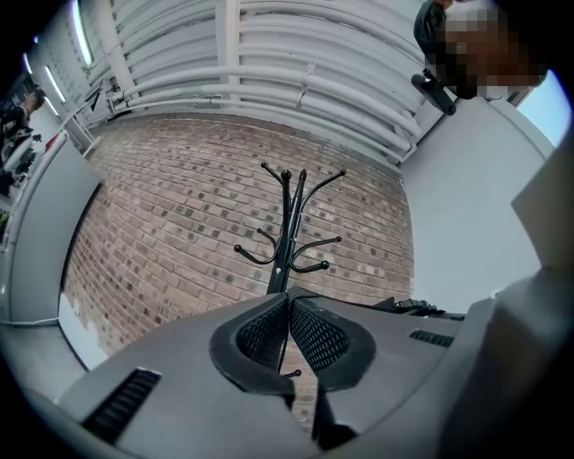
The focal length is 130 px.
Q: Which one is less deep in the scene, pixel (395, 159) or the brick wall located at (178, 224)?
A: the brick wall located at (178, 224)
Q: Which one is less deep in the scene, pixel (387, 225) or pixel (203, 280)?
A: pixel (203, 280)
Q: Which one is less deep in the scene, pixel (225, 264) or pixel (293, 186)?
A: pixel (225, 264)
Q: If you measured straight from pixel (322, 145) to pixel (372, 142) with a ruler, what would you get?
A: about 17.2 inches
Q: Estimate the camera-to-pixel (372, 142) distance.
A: about 35.8 inches
